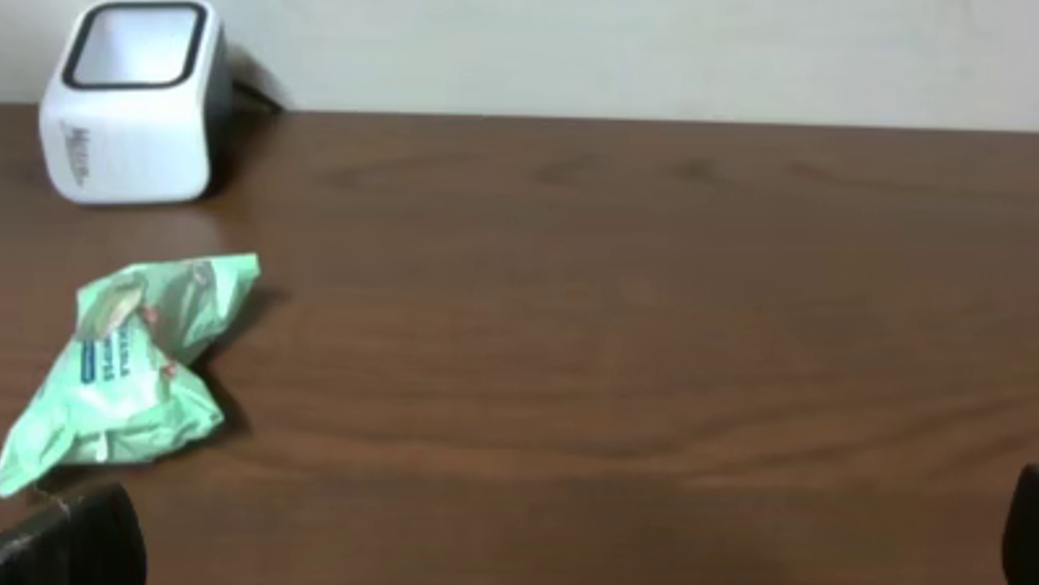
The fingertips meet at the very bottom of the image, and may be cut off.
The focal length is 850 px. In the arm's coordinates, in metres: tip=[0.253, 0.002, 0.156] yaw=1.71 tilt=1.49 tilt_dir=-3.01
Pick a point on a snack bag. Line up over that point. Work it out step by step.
Snack bag: at (124, 406)
Going straight down, the gripper lands: below the image
Offset right in the image ≈ -0.154 m
Offset up in the image ≈ 0.169 m
Image right, in the arm's axes = (cos(yaw), sin(yaw)) = (cos(1.71), sin(1.71)) = (-0.139, 0.990)
Image up, in the arm's axes = (-sin(yaw), cos(yaw)) = (-0.990, -0.139)
Move = offset right × image right + offset up × image up = -0.154 × (-0.139, 0.990) + 0.169 × (-0.990, -0.139) = (-0.146, -0.176) m
New position = tip + move = (0.253, 0.002) + (-0.146, -0.176) = (0.107, -0.174) m
Distance to move = √((-0.146)² + (-0.176)²) = 0.229 m
Lined up already (within 0.02 m)? 0.229 ≥ 0.02, so no
